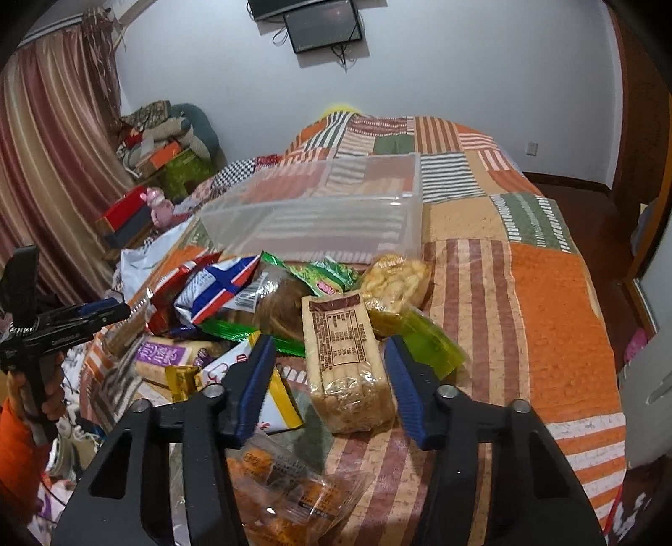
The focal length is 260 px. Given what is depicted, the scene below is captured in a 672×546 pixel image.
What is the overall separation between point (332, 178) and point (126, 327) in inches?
13.73

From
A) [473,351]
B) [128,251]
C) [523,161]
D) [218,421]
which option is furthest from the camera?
[523,161]

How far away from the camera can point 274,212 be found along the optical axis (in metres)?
0.245

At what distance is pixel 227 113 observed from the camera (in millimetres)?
1419

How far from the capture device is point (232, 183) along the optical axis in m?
1.045

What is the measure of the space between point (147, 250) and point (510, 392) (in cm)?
102.5

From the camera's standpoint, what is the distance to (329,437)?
13.6 cm

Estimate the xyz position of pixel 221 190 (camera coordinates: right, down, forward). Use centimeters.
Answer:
(-47.9, -40.0, 105.3)

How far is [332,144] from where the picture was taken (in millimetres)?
601

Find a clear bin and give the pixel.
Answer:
[318, 227]

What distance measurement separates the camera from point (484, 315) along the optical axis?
17.9 cm

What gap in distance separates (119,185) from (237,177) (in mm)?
1122

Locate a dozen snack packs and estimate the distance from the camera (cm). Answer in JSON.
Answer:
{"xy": [342, 357], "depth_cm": 12.4}

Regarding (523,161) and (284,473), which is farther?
(523,161)

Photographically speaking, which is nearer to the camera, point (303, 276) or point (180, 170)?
point (303, 276)

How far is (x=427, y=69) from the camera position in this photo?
3.372 ft

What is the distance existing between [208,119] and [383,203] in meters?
1.885

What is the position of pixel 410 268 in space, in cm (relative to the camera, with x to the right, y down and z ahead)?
(6.7, -0.9, 20.4)

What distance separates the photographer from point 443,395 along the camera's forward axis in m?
0.070
